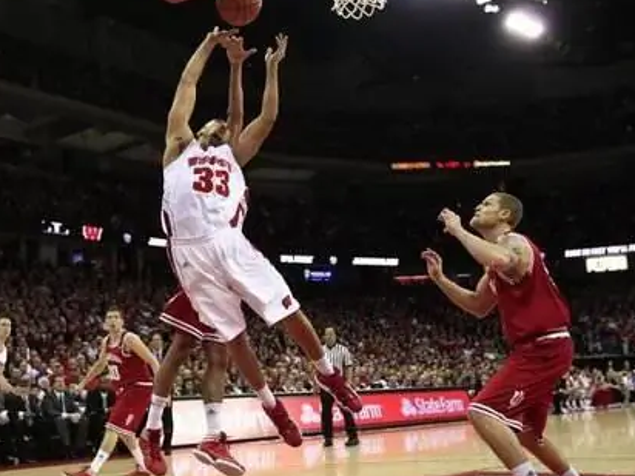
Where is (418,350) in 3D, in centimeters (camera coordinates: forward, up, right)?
(2900, -358, 320)

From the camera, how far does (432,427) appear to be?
18.8m

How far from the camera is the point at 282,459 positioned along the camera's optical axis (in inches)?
464

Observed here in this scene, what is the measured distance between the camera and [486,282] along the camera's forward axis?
596cm

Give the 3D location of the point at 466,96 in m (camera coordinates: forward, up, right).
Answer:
(35.21, 5.42, 5.67)

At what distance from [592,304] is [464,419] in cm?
1429

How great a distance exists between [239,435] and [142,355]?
684 centimetres

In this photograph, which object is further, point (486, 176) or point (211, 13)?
point (486, 176)

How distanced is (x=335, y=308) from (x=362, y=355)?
532cm

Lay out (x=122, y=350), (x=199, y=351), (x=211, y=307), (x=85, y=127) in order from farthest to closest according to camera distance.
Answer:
(x=85, y=127) → (x=199, y=351) → (x=122, y=350) → (x=211, y=307)

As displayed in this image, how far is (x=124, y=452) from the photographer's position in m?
14.3

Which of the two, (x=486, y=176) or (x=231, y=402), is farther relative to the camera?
(x=486, y=176)

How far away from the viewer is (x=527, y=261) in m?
5.53

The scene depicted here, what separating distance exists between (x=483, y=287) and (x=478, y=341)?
2574cm

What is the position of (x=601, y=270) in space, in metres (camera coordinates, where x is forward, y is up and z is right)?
(34.05, -1.20, 10.46)

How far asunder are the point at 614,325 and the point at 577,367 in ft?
13.2

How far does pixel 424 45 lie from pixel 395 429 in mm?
17445

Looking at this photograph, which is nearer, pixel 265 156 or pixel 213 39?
pixel 213 39

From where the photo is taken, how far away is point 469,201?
3600 centimetres

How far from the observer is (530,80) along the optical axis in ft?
115

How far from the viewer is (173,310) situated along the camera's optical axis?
6.05 m

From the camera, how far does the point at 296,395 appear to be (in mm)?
17262

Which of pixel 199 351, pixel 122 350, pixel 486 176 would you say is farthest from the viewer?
pixel 486 176
